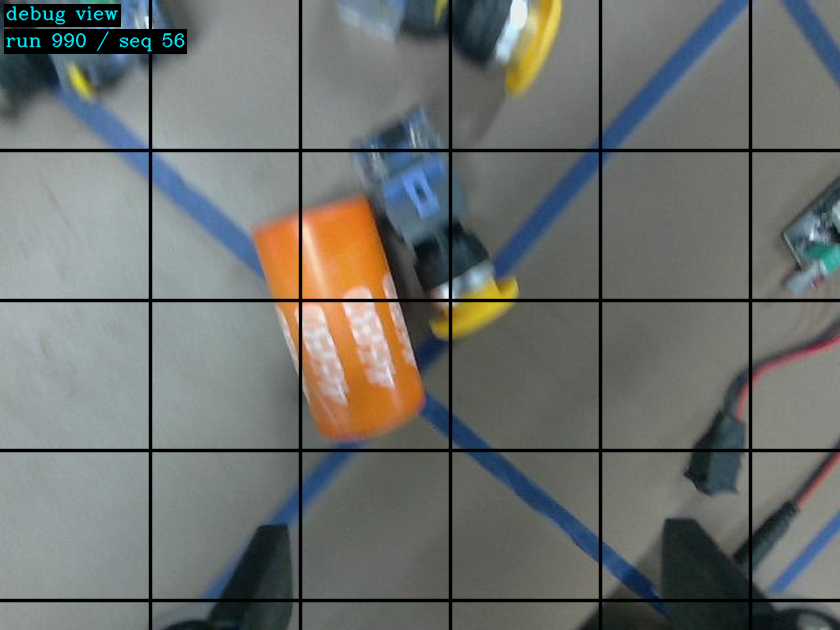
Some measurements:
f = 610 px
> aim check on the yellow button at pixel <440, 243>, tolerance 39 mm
nope
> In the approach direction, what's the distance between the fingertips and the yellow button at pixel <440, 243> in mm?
81
